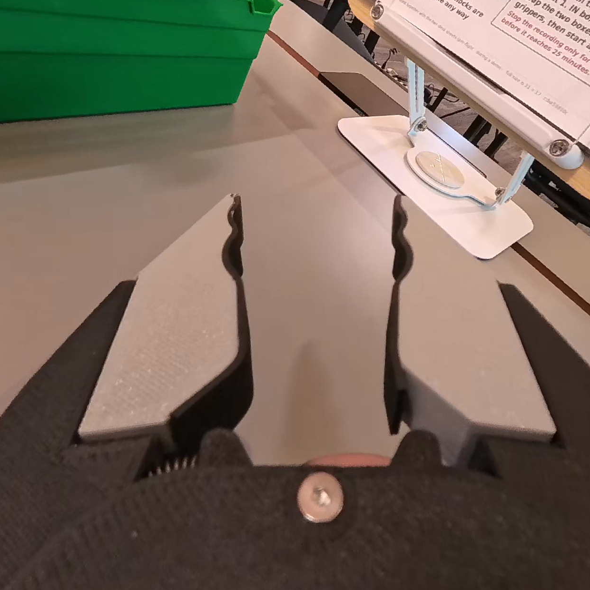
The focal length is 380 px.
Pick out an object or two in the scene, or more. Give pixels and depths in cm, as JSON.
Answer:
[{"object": "table", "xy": [60, 222], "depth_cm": 22.4}]

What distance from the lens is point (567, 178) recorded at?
0.254 m

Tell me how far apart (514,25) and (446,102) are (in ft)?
10.925

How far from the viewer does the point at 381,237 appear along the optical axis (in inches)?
12.54

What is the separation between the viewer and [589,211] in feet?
5.306

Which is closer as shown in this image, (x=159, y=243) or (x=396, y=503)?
(x=396, y=503)

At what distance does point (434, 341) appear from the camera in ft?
0.255

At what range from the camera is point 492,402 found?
6.8cm

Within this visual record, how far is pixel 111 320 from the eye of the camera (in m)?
0.085

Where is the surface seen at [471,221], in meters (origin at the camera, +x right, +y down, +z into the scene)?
(0.186, -0.081, 0.384)

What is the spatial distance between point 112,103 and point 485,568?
13.43 inches

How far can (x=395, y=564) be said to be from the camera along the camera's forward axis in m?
0.049

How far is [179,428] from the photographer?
0.069m

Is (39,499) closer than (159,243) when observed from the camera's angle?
Yes

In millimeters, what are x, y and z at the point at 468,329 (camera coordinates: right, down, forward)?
(36, 6, 79)

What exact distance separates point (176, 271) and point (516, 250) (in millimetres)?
396

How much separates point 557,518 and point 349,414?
16.7cm
